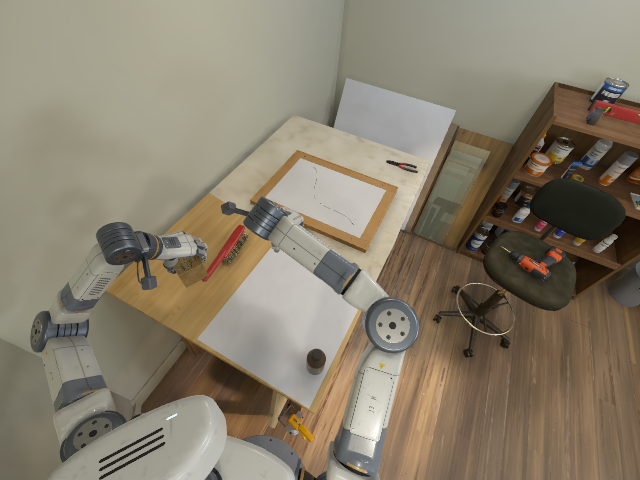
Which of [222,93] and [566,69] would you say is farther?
[566,69]

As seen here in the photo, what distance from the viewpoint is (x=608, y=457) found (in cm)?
165.2

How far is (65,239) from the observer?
3.082 ft

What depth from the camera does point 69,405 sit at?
59.0 centimetres

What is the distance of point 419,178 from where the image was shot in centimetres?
157.3

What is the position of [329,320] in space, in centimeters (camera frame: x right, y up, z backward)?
(3.3, -28.1, -107.5)

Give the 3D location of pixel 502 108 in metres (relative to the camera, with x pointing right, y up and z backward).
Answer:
(1.172, 0.844, -1.979)

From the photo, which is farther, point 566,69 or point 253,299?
point 566,69

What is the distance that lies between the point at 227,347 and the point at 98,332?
60.4 cm

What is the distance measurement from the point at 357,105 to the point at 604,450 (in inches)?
101.26

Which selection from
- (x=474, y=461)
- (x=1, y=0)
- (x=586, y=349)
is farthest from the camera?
(x=586, y=349)

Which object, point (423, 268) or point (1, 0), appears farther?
point (423, 268)

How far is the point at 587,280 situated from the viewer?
7.037ft

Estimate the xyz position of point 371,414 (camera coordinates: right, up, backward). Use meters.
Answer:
(0.088, -0.299, -0.529)

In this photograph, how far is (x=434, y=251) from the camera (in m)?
2.433

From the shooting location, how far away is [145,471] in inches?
12.48

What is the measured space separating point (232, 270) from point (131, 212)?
1.366 ft

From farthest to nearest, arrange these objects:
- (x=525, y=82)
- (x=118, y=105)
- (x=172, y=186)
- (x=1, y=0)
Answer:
(x=525, y=82) > (x=172, y=186) > (x=118, y=105) > (x=1, y=0)

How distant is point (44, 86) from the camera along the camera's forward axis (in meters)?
0.744

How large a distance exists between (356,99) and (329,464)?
229.3 cm

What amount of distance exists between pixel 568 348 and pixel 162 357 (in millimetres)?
2506

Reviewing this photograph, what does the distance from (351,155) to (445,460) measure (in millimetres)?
1668

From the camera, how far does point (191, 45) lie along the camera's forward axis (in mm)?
1070
